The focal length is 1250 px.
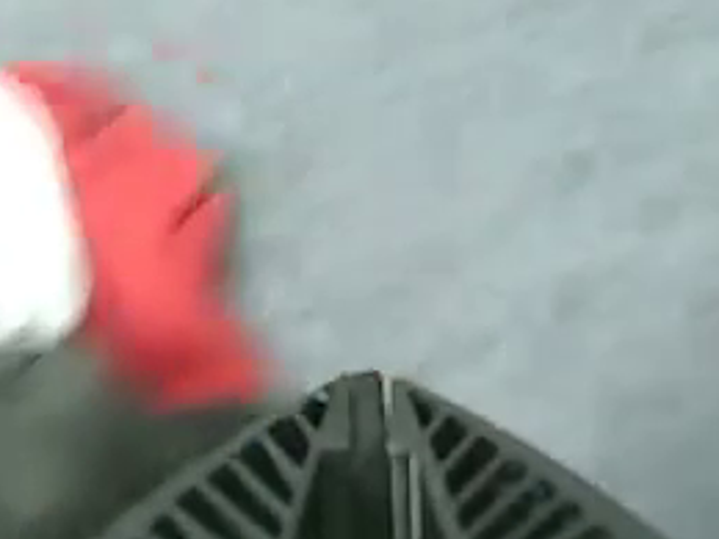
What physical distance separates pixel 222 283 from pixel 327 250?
31 millimetres

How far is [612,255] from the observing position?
1.056ft

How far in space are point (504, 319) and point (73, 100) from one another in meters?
0.147

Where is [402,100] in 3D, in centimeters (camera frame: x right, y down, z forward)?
(1.3, -5.1, 37.3)

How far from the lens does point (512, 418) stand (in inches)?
11.98

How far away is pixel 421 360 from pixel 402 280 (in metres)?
0.026

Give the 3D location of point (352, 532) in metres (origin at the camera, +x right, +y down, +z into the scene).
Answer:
(-0.001, 0.025, 0.123)

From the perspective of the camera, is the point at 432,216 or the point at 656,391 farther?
the point at 432,216

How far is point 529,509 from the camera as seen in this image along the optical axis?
109mm

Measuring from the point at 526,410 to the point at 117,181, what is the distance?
12.9cm

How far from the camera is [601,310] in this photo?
0.314m

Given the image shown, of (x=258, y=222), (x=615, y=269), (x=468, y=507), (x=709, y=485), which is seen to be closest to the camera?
(x=468, y=507)

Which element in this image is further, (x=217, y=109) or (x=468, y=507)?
(x=217, y=109)

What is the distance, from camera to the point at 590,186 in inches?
13.24

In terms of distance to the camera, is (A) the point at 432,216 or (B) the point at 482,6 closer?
(A) the point at 432,216

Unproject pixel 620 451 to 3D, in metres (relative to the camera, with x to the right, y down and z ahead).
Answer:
(0.061, 0.043, 0.291)

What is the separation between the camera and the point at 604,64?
359mm

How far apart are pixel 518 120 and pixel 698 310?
0.083 meters

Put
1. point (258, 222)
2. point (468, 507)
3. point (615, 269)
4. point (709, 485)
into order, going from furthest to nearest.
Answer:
point (258, 222), point (615, 269), point (709, 485), point (468, 507)

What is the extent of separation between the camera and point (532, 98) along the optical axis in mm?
360

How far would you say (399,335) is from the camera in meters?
0.326

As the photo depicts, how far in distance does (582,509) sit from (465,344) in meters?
0.215

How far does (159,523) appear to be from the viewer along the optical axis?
0.108m
